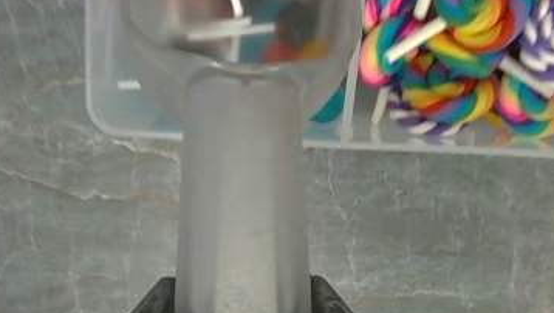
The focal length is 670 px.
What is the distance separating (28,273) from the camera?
0.856 feet

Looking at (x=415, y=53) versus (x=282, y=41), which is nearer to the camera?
(x=282, y=41)

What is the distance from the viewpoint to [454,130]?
0.665ft

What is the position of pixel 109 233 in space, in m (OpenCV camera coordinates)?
(-0.065, 0.030, 0.254)

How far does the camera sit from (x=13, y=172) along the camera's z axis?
10.05 inches

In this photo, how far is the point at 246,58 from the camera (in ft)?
0.487

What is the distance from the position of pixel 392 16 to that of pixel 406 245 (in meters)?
0.088

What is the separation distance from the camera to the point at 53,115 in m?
0.250

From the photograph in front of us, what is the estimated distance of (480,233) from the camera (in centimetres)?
23.7

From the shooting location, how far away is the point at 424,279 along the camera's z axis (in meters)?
0.242

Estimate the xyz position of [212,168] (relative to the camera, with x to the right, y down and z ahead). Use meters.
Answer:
(-0.013, 0.002, 0.134)

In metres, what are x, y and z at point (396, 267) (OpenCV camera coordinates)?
(0.043, 0.040, 0.242)

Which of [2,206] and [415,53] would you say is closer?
[415,53]

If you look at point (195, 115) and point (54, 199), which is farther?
point (54, 199)

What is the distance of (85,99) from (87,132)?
0.012 metres

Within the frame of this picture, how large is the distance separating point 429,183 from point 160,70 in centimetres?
11.8

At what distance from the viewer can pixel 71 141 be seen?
0.250m

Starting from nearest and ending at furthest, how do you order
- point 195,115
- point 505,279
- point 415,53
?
point 195,115, point 415,53, point 505,279

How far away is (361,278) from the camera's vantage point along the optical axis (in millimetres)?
245

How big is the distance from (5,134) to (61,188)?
30 mm

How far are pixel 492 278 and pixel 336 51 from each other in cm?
12.3

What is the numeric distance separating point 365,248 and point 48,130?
12.6cm

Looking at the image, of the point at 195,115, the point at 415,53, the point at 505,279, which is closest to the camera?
the point at 195,115
